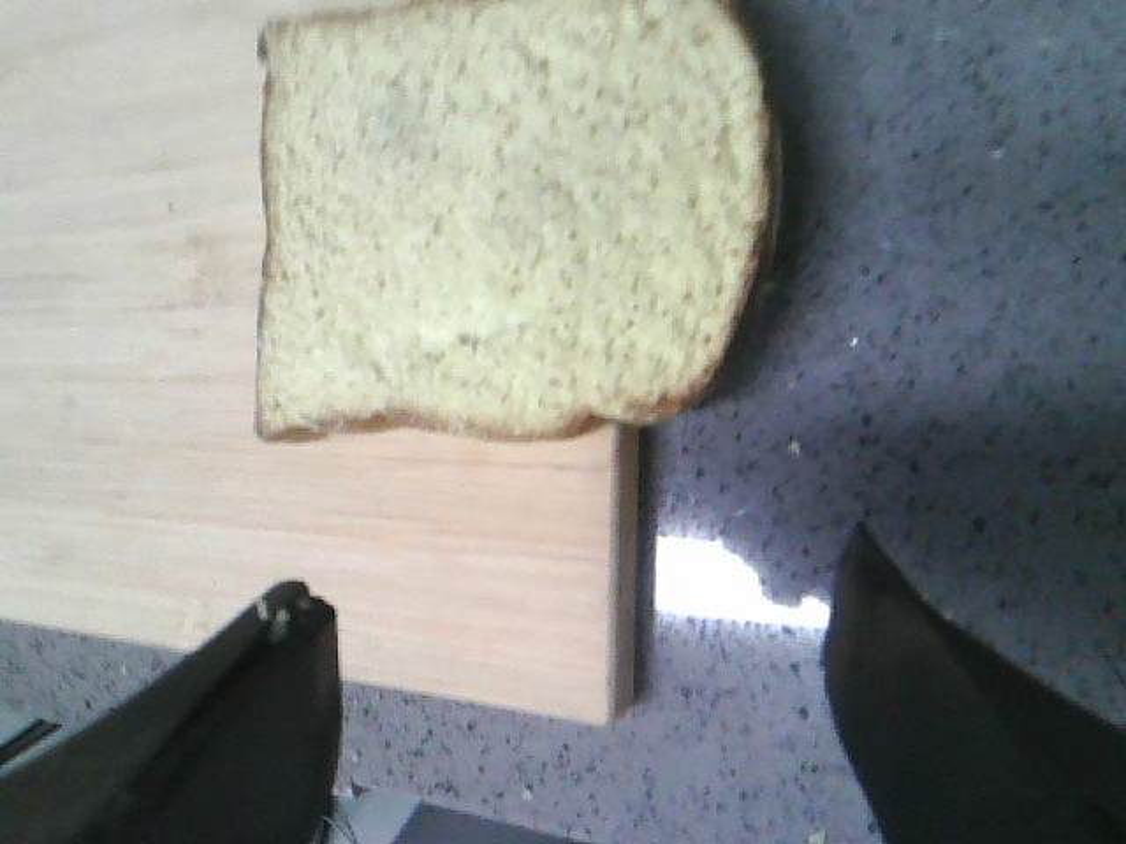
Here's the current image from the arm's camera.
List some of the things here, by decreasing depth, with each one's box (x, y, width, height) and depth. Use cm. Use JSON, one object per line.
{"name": "wooden cutting board", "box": [0, 0, 637, 723], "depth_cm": 28.8}
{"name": "bread slice", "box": [257, 0, 512, 438], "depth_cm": 21.7}

